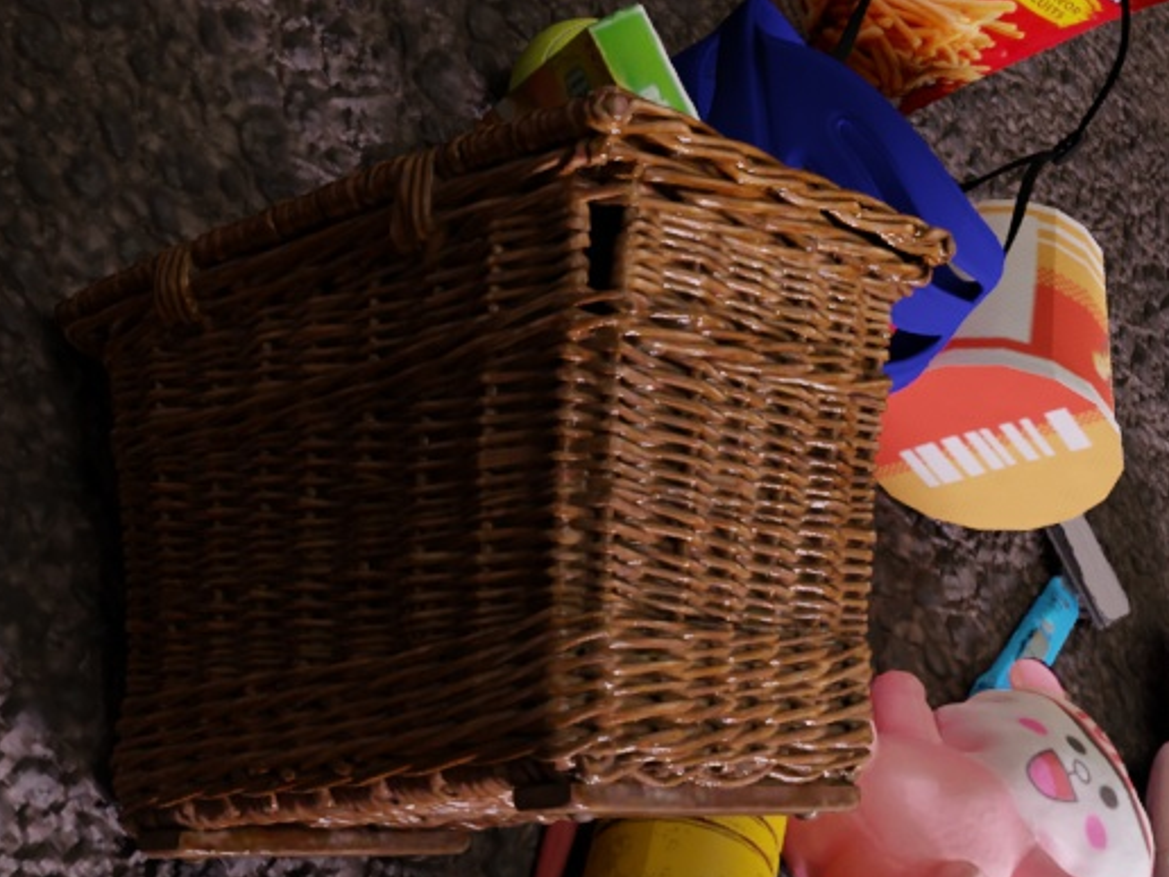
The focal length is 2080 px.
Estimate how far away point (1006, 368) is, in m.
0.96
